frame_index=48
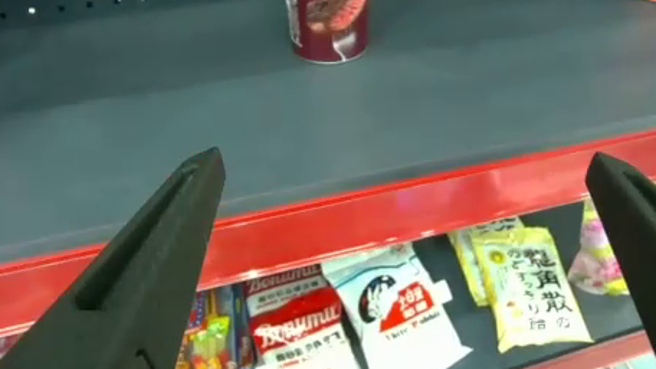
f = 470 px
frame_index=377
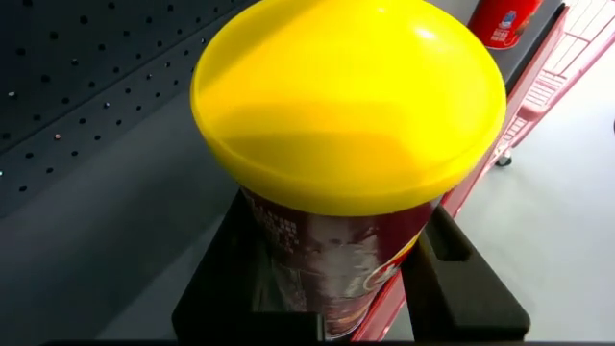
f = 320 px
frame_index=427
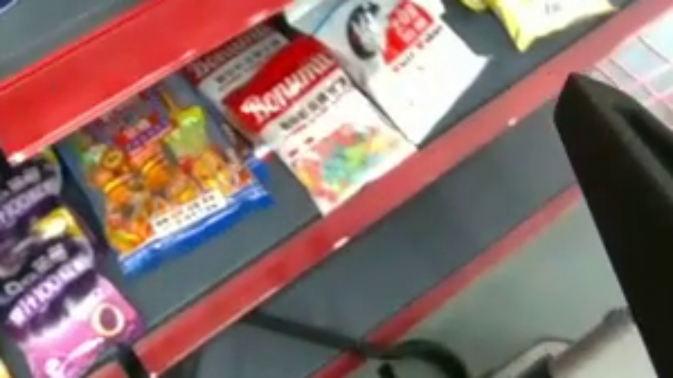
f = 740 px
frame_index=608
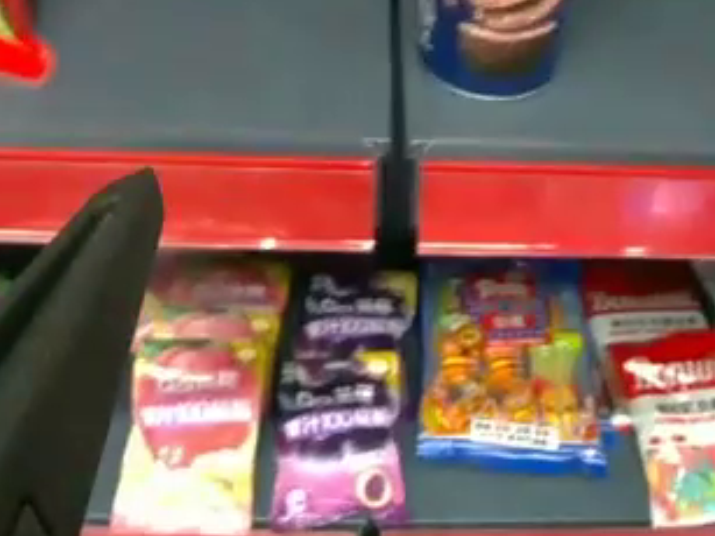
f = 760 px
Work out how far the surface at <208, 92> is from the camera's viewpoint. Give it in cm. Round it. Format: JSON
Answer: {"result_cm": 34}
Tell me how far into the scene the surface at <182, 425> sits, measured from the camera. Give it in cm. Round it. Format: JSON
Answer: {"result_cm": 67}
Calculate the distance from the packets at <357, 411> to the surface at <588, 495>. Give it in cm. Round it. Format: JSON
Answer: {"result_cm": 21}
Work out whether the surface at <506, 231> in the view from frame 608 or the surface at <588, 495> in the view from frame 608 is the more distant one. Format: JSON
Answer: {"result": "surface at <588, 495> in the view from frame 608"}
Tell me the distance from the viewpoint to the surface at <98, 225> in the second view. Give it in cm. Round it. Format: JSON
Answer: {"result_cm": 28}
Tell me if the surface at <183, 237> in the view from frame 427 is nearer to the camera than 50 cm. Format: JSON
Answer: {"result": false}
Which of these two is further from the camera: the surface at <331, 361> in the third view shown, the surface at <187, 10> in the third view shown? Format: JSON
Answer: {"result": "surface at <331, 361> in the third view shown"}
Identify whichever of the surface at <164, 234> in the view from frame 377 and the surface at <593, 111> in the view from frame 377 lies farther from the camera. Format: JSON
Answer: {"result": "surface at <593, 111> in the view from frame 377"}
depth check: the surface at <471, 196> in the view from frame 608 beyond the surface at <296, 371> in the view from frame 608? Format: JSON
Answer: {"result": false}
